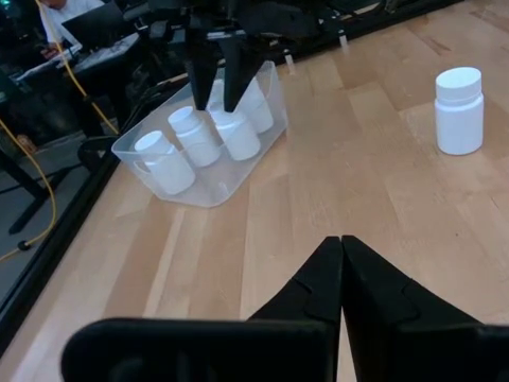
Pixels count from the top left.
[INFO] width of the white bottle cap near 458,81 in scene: 3.5 centimeters
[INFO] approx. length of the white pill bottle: 7.6 centimeters
